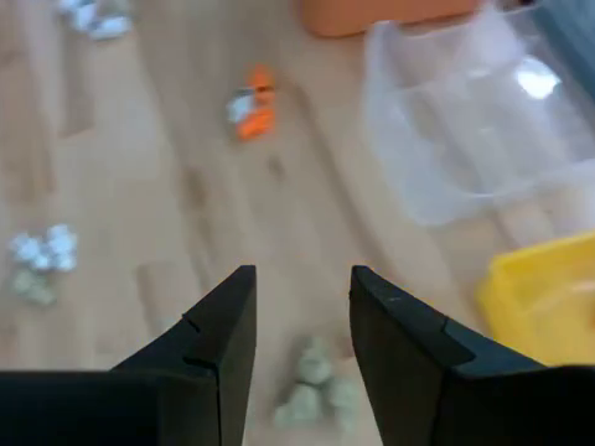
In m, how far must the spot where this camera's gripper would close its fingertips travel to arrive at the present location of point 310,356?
0.168

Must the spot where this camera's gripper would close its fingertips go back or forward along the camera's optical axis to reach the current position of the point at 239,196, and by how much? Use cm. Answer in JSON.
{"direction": "forward", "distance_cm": 20.4}

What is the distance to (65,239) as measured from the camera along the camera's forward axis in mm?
286

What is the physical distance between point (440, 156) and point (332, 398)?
20.4cm

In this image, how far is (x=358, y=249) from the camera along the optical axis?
11.97 inches

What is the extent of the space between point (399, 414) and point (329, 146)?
273 mm

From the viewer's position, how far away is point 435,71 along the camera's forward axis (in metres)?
0.361

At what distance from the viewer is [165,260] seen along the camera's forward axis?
0.964 feet

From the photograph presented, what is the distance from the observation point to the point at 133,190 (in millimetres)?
311

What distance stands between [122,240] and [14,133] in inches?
5.55

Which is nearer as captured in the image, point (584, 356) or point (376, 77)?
point (584, 356)

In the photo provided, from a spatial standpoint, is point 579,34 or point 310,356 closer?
point 310,356

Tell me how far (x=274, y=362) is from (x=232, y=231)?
3.92 inches

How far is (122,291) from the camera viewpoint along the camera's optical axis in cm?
28.4

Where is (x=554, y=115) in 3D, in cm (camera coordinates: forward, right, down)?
(35.0, 21.6, -9.1)

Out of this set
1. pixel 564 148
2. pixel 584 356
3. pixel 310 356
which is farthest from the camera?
pixel 564 148

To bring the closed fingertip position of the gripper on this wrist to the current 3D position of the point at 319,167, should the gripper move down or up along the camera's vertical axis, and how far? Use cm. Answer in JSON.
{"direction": "up", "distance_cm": 6.2}

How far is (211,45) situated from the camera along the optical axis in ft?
1.185

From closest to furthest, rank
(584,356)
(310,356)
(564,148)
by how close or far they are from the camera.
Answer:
(310,356) → (584,356) → (564,148)

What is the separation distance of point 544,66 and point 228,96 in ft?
0.922

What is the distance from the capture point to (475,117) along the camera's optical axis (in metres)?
0.347

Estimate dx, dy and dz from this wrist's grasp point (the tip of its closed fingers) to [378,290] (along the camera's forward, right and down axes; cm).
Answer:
(-1.9, 1.4, -0.3)

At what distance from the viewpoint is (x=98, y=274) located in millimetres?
288

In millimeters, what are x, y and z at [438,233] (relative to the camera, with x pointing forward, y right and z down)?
(311, 106, 8)

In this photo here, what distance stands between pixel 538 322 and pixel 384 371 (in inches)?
10.15

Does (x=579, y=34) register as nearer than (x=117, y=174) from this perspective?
No

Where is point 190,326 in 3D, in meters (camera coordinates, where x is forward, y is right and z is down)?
(0.070, -0.019, 0.018)
